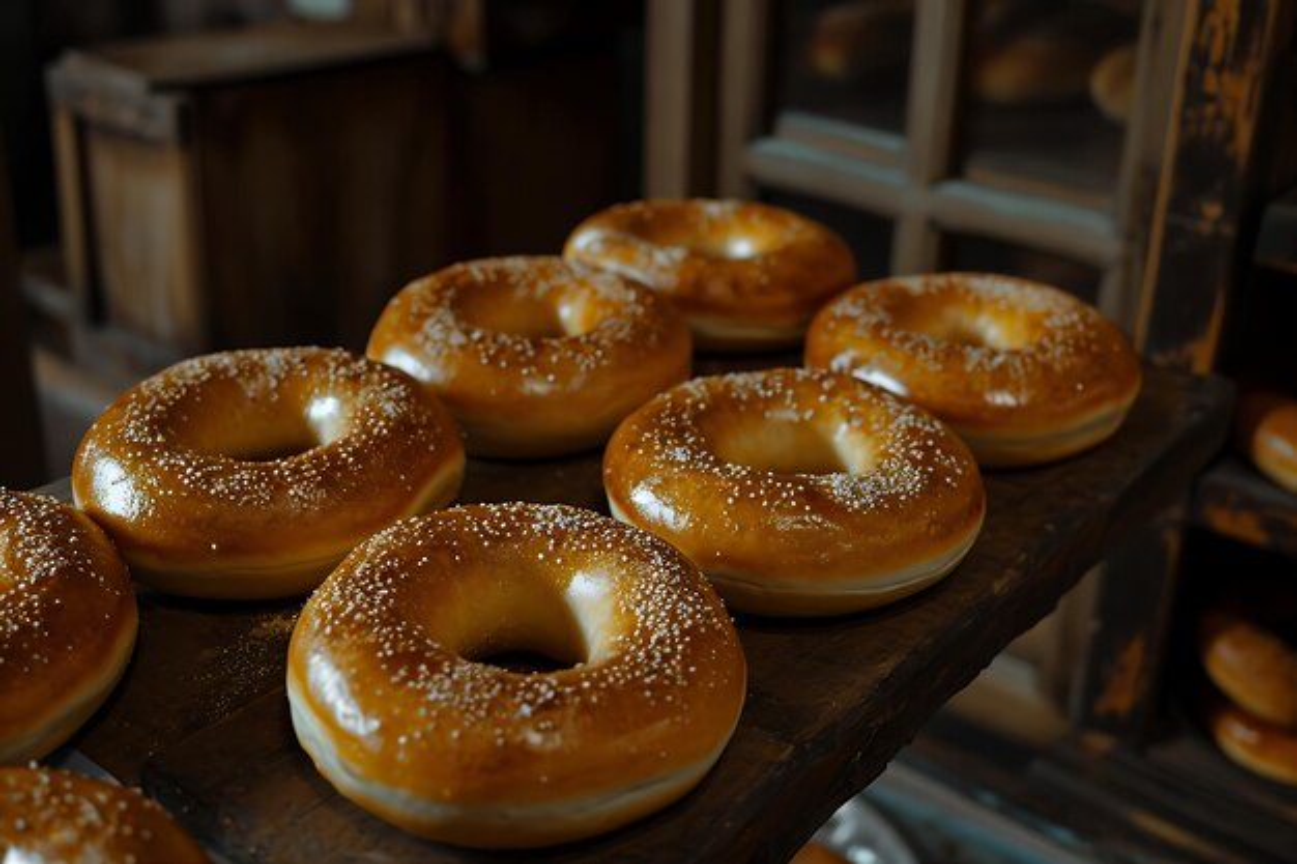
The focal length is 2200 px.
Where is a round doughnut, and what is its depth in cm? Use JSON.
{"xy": [496, 720], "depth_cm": 58.1}
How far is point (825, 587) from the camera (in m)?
0.660
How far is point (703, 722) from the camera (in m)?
0.594
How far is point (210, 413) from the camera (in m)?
0.699
